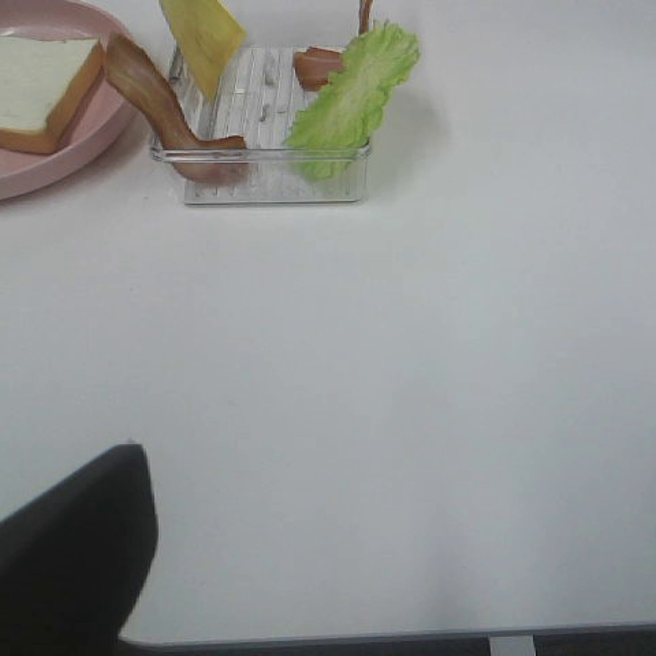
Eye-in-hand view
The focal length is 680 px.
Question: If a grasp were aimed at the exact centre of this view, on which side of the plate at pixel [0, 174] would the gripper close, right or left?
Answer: right

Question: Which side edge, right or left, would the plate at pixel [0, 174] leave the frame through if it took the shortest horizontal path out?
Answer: left

